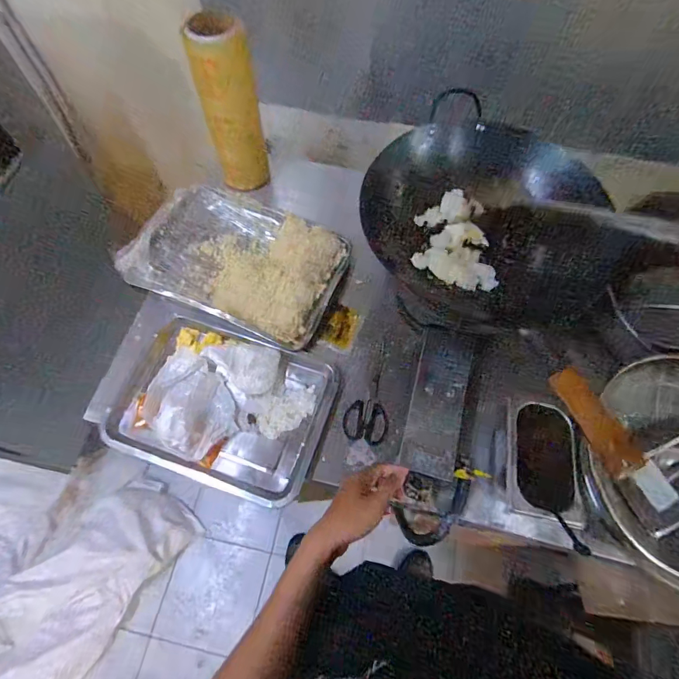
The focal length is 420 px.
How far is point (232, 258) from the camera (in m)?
0.793
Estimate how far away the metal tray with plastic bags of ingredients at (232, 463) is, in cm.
70.3
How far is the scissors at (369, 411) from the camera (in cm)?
73.9
